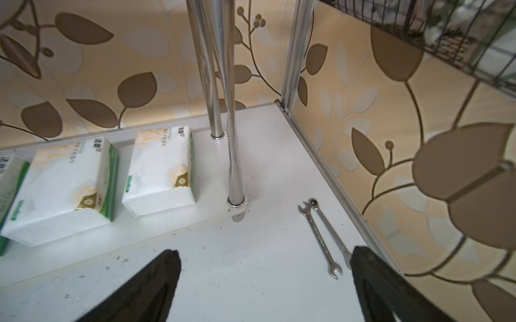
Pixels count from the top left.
Taken left-right from the claw, the white tissue pack at (160, 176) is located 0.15 meters left.
For the fingertips to be even with the white tissue pack at (160, 176), the arm must advance 0.17 meters.
